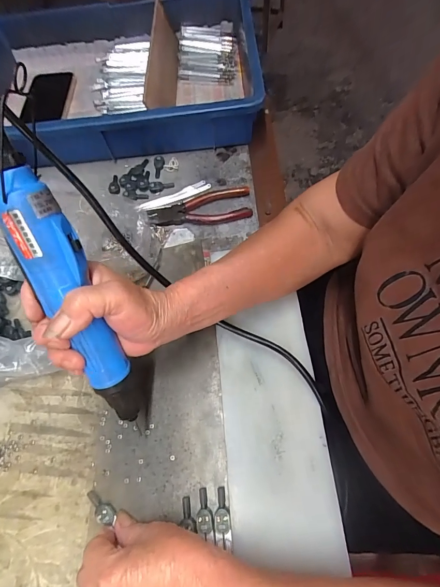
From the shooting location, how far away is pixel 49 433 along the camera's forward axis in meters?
0.344

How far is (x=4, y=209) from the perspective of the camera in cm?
20.0

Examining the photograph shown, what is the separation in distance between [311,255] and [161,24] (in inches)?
16.88

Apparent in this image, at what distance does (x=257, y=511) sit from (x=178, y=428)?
3.97 inches

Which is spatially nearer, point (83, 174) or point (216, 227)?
point (216, 227)

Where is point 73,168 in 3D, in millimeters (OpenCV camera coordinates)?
(-217, -185, 502)

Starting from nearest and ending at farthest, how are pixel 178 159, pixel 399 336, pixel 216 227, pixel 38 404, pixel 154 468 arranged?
pixel 399 336
pixel 154 468
pixel 38 404
pixel 216 227
pixel 178 159

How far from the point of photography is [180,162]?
0.484 m

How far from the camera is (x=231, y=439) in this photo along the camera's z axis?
32.1 centimetres

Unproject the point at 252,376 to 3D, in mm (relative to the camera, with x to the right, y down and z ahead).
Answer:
(33, 84, 344)

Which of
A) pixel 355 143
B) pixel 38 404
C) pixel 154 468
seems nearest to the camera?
pixel 154 468

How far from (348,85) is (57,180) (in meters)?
1.300

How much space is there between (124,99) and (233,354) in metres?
0.426

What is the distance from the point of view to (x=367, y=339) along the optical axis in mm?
295

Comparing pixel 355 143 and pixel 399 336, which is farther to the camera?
pixel 355 143

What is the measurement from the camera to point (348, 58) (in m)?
1.364

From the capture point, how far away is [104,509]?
30.5cm

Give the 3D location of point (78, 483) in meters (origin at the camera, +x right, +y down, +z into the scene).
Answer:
(-0.135, 0.181, 0.323)

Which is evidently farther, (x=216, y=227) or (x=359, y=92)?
(x=359, y=92)

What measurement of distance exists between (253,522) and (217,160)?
0.433 metres

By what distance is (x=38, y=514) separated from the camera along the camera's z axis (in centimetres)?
31.3

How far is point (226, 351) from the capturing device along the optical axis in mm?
355

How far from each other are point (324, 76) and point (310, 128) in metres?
0.257
